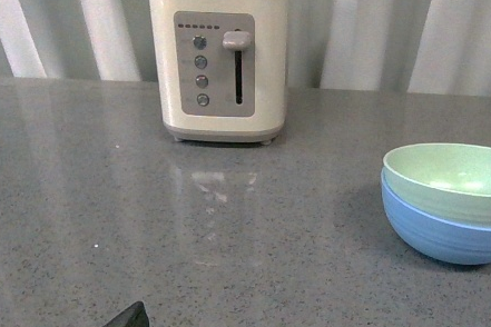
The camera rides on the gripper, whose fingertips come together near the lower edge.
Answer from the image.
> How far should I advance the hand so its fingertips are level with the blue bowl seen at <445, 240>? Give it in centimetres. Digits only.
19.6
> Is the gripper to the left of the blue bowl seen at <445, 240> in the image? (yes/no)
yes
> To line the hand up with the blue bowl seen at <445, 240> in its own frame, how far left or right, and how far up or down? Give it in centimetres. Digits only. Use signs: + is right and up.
(10.6, -10.1)
